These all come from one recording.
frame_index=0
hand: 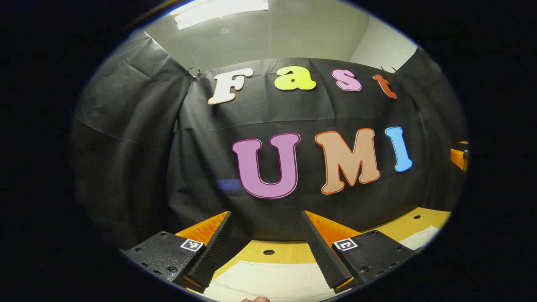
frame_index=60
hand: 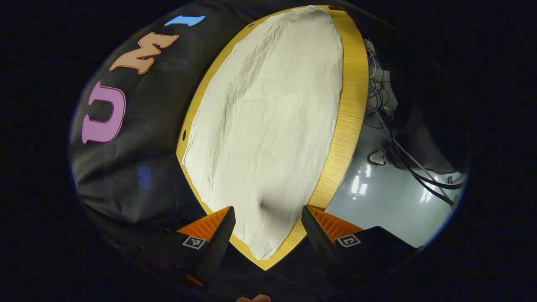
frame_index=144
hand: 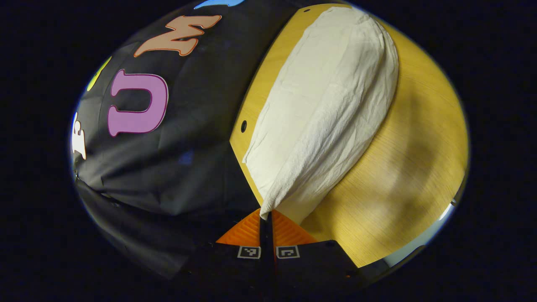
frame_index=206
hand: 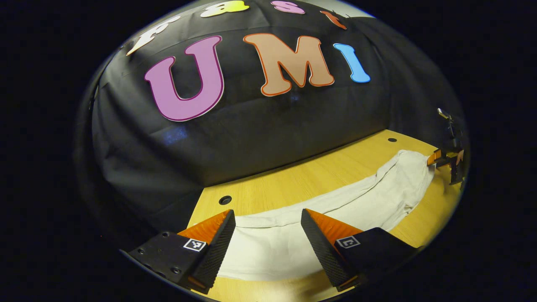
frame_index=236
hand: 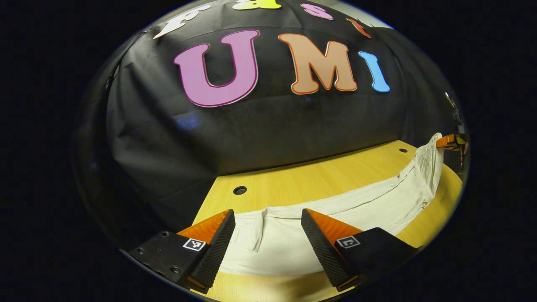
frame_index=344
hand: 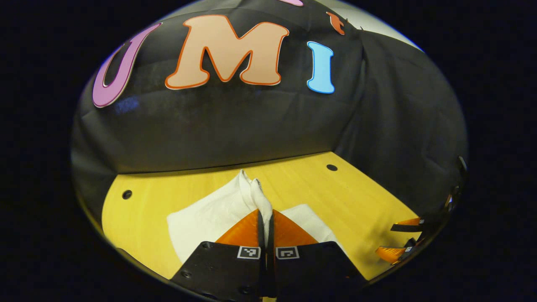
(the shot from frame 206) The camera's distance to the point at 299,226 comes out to twenty-seven centimetres.
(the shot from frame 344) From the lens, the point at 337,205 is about thirty-six centimetres away.
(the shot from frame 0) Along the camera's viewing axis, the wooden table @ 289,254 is forty-four centimetres out.
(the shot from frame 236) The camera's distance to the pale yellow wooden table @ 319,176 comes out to forty-eight centimetres.
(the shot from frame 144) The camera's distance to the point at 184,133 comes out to forty-six centimetres.
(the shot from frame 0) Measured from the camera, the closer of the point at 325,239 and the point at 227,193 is the point at 325,239.
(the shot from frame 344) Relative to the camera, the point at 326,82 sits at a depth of forty-five centimetres.
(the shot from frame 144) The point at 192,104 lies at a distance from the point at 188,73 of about fourteen centimetres.
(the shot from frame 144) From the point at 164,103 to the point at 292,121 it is forty-five centimetres.
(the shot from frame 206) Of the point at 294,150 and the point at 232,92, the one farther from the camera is the point at 294,150.
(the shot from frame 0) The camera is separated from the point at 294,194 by fifty-one centimetres.
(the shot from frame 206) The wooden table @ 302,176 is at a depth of forty-nine centimetres.
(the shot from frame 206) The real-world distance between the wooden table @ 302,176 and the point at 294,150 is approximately thirteen centimetres.
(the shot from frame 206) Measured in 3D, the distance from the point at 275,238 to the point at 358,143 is sixty-two centimetres.
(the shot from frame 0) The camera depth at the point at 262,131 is fifty-five centimetres.
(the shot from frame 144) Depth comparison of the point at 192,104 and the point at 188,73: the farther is the point at 192,104.
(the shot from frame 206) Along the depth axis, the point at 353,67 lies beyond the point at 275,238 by sixteen centimetres.
